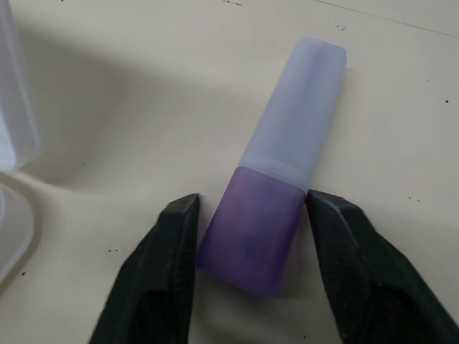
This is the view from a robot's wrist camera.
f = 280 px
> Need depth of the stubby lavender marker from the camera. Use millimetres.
Depth: 84 millimetres.
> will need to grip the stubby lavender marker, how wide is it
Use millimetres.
Approximately 25 millimetres.
